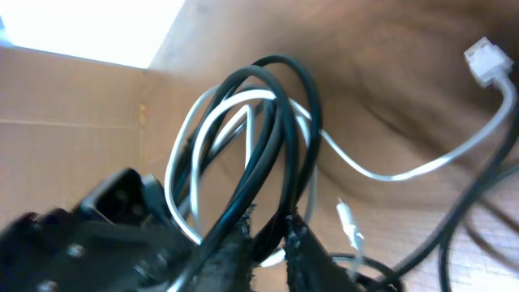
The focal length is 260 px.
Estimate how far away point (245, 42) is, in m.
0.36
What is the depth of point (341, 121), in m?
0.22
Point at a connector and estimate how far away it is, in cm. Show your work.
Position in the image: (487, 59)
Edges: (474, 44), (498, 76)
Size in pixels = √((498 − 474)² + (76 − 44)²) = 40 px
Physical size ≈ 2.2 cm
Depth = focal length × physical size ÷ size in pixels = 260 × 2.2 ÷ 40 = 14.3 cm
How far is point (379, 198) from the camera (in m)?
0.19
